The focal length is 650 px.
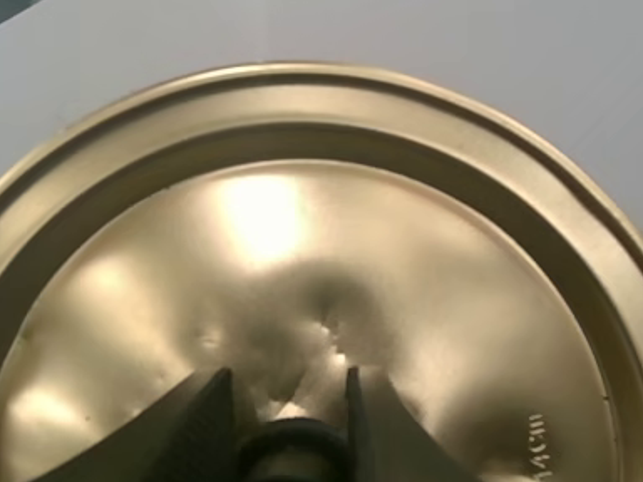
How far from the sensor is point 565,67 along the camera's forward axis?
24.8 centimetres

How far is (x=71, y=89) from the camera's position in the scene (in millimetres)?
253

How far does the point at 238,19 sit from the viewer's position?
0.845ft

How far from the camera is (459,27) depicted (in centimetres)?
25.2

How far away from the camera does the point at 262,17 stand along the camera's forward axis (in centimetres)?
25.7

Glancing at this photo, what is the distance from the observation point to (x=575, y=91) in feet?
0.81

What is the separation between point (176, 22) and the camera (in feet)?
0.85

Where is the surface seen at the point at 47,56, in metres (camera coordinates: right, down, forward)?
(-0.107, -0.073, 0.259)

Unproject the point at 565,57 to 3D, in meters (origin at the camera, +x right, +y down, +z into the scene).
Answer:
(0.095, -0.072, 0.248)

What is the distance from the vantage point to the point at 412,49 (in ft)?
0.82

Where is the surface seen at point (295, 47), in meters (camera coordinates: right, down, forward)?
(-0.010, -0.075, 0.252)

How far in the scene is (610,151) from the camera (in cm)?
24.1

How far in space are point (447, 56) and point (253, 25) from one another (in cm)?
7.7

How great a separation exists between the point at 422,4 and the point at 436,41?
0.02 metres
